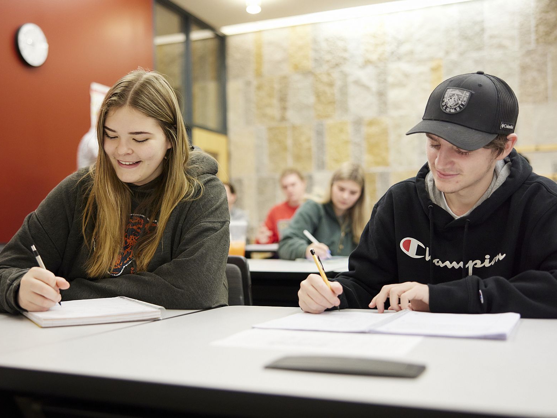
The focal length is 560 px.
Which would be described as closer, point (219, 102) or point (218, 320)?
point (218, 320)

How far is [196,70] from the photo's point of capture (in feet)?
20.2

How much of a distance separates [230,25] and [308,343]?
236 inches

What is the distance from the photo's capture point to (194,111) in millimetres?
6082

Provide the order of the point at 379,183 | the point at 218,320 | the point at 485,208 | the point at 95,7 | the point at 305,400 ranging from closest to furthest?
the point at 305,400 → the point at 218,320 → the point at 485,208 → the point at 95,7 → the point at 379,183

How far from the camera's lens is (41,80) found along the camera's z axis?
391 cm

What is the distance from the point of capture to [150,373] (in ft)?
2.35

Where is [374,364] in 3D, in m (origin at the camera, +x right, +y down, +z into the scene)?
(0.12, 0.19, 0.70)

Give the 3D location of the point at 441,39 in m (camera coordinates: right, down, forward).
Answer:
(1.69, -1.75, 5.80)

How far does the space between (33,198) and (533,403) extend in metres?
3.81

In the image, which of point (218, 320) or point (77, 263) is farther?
point (77, 263)

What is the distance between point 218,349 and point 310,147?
218 inches

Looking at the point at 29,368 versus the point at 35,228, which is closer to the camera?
the point at 29,368

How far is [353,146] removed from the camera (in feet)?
20.1

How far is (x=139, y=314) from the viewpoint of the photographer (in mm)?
1160

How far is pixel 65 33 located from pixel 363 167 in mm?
3264

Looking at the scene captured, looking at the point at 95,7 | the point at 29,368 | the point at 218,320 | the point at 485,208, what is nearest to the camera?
the point at 29,368

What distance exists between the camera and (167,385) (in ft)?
2.20

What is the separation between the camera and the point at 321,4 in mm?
5844

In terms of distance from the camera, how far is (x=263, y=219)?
21.4 ft

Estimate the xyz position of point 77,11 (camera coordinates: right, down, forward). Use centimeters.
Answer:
(-155, -152, 425)

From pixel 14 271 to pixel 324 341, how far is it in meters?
0.84

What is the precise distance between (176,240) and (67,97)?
3.06 metres
